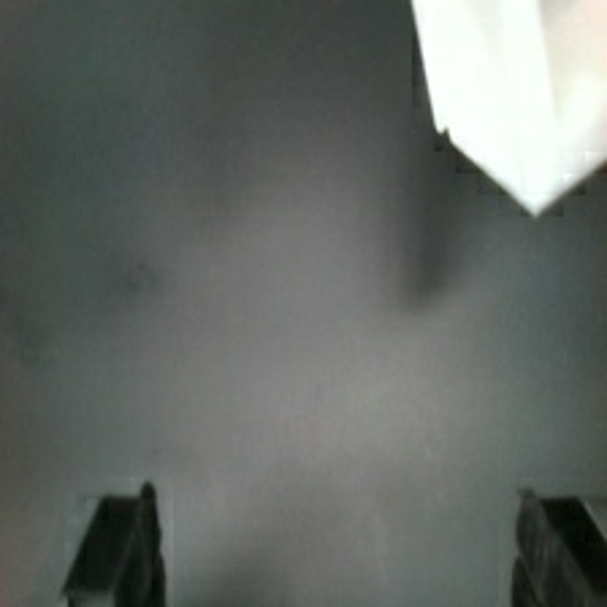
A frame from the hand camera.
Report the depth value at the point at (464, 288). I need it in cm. 11 centimeters
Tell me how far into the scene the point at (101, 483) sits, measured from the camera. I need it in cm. 12 centimeters
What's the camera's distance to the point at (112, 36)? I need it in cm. 9 centimeters
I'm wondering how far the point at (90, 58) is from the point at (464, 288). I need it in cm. 9 centimeters
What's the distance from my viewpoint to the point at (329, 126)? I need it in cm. 10 centimeters
